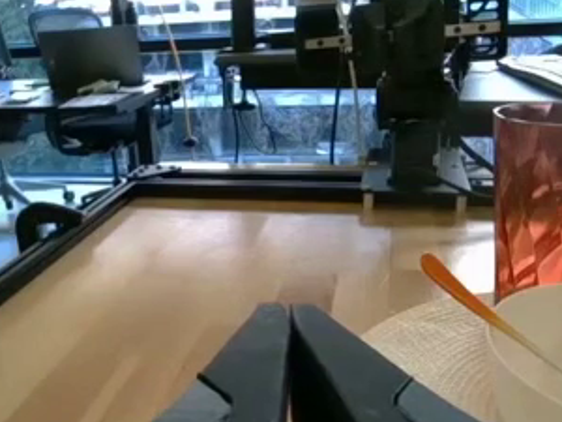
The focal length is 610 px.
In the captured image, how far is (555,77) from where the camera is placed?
3.479 ft

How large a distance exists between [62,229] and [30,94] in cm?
185.3

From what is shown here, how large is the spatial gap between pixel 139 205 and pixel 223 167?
0.488ft

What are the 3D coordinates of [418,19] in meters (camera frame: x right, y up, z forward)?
(0.120, 0.169, 0.552)

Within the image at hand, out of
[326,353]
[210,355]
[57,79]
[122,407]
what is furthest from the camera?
[57,79]

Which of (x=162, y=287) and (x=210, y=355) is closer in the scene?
(x=210, y=355)

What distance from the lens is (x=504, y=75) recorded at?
1.21 metres

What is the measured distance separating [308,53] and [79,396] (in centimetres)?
80.7

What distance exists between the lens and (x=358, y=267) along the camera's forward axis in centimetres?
57.3

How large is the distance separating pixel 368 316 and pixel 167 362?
0.16 m

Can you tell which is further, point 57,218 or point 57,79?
point 57,79

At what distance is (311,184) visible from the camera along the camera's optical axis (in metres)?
0.77

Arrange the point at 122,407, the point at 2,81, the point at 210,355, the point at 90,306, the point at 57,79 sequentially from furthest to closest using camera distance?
1. the point at 2,81
2. the point at 57,79
3. the point at 90,306
4. the point at 210,355
5. the point at 122,407

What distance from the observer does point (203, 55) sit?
10.799 feet

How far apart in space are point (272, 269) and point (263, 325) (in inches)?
19.09

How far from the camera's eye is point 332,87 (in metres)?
1.08

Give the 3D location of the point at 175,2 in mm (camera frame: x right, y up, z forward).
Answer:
(-574, 1112, 3238)

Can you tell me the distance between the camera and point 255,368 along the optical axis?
7.7cm

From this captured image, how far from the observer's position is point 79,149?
266.2cm

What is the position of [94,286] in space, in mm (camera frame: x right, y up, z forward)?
(-174, -70, 550)

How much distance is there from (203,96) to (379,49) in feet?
9.42

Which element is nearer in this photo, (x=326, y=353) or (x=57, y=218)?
(x=326, y=353)

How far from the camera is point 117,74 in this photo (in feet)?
7.47
